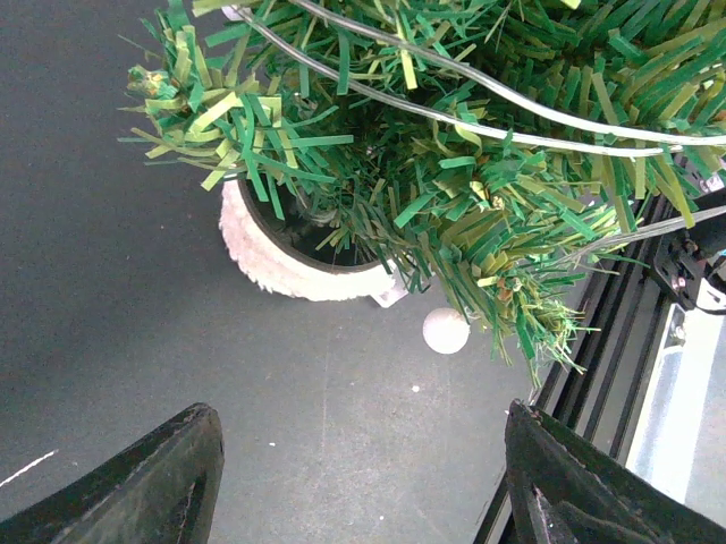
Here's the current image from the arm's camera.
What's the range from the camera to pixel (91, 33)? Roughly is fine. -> Looking through the camera, pixel (91, 33) is about 10 in away.
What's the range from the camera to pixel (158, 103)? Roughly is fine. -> Looking through the camera, pixel (158, 103) is about 3 in away.
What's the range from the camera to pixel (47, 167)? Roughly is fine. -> Looking through the camera, pixel (47, 167) is about 9 in away.
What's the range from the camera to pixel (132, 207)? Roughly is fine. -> Looking through the camera, pixel (132, 207) is about 10 in away.
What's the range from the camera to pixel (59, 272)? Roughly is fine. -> Looking through the camera, pixel (59, 272) is about 9 in away.
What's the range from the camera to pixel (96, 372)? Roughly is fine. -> Looking through the camera, pixel (96, 372) is about 8 in away.
